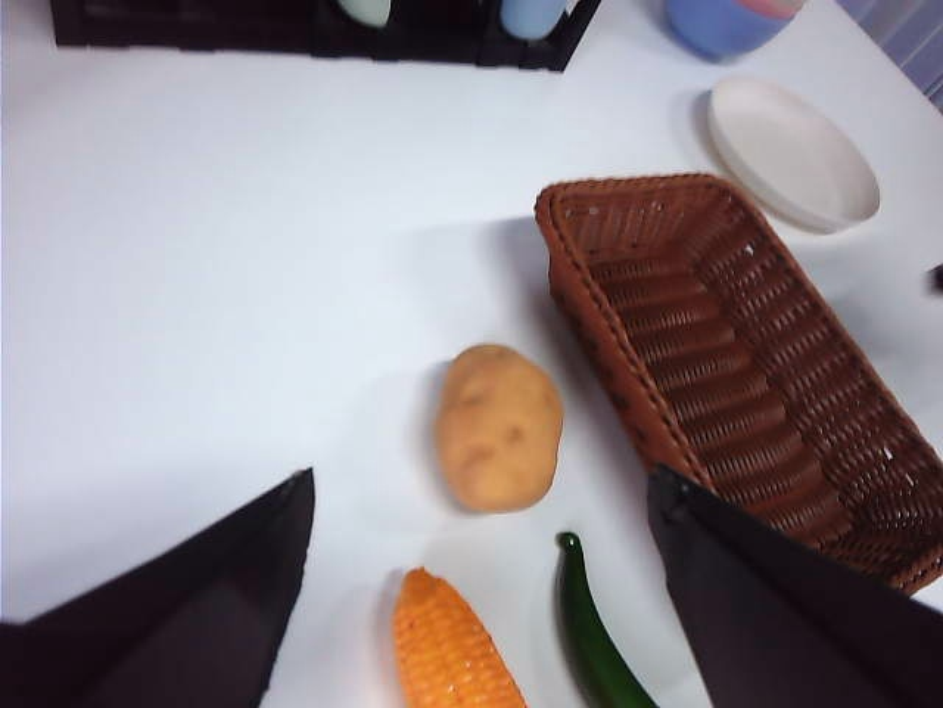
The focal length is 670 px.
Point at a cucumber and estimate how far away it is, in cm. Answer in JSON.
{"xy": [596, 643], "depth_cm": 31.6}
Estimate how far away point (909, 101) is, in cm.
90.9
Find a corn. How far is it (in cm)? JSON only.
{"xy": [448, 658], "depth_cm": 27.0}
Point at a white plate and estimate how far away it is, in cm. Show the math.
Location: (791, 152)
Edge pixels: (713, 87), (859, 224)
Size in the image = √((859 − 713)² + (224 − 87)²) = 200 px
Actual size ≈ 19.4 cm
Depth = focal length × actual size / size in the image = 670 × 19.4 / 200 = 65.0 cm
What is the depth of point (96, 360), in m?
0.333
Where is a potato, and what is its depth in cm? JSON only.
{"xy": [500, 429], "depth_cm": 31.6}
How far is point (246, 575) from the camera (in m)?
0.100
